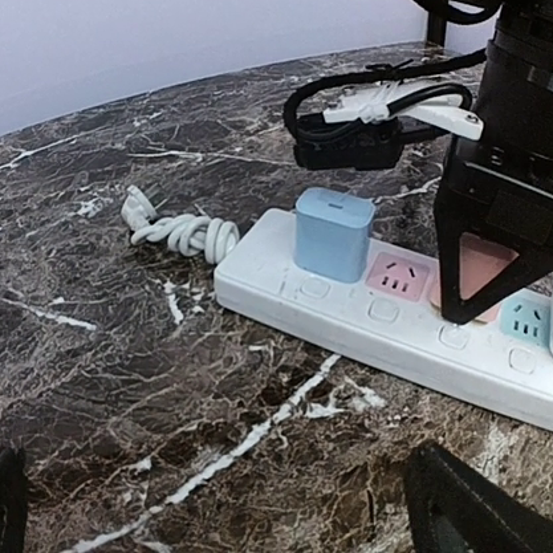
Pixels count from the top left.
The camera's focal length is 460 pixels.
[request] If the gripper wants to line up with the white power strip seen at (395,333), which way should it move laterally?
[reply] Right.
[request] Is the pale blue plug seen at (333,220) offset to the left relative to the end effector? (yes/no)
[reply] No.
[request] In the image, does the pale blue plug seen at (333,220) appear up or down from the white power strip seen at (395,333)?
[reply] Up.
